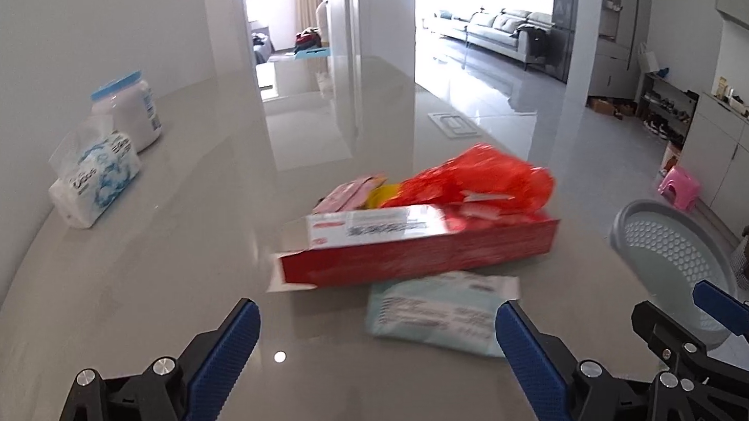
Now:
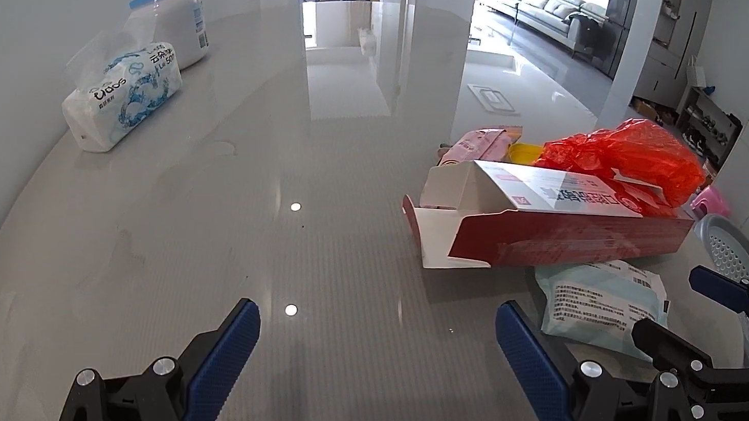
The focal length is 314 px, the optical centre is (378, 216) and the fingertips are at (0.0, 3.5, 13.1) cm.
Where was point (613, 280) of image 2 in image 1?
[442, 288]
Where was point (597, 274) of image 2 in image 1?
[425, 286]
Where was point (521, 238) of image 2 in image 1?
[325, 266]
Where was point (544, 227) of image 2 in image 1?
[341, 257]
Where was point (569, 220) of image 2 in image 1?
[363, 249]
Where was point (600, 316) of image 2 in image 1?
[419, 319]
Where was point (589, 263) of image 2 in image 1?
[420, 277]
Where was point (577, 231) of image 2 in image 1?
[378, 256]
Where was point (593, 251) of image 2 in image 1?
[417, 268]
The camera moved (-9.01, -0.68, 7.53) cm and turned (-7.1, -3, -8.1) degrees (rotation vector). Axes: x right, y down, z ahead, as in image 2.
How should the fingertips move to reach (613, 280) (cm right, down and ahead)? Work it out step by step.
Same point in image 1: (442, 288)
Lens distortion: too large to triangulate
Depth by eye: about 14.8 cm
Right of the camera: about 14.2 cm
Down from the camera: about 3.9 cm
From the fingertips = (right, down, depth) - fingertips = (14.2, 3.9, 14.8) - (0.0, 3.5, 13.1) = (14.2, 0.4, 1.7) cm
Between the fingers? no
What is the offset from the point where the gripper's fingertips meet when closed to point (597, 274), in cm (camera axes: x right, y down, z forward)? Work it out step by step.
Same point in image 1: (425, 286)
Lens distortion: too large to triangulate
Depth by eye: about 15.0 cm
Right of the camera: about 12.9 cm
Down from the camera: about 3.5 cm
From the fingertips = (right, down, depth) - fingertips = (12.9, 3.5, 15.0) - (0.0, 3.5, 13.1) = (12.9, 0.0, 1.9) cm
Between the fingers? no
